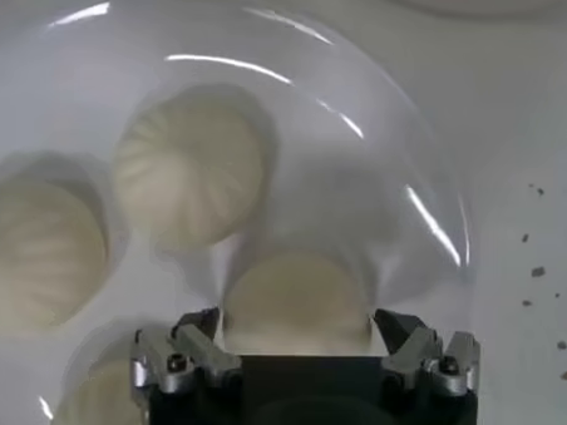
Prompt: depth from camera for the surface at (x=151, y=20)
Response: 226mm

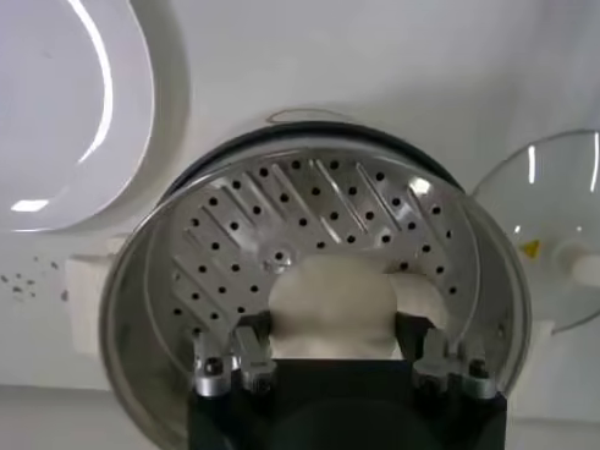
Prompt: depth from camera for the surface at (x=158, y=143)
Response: 435mm

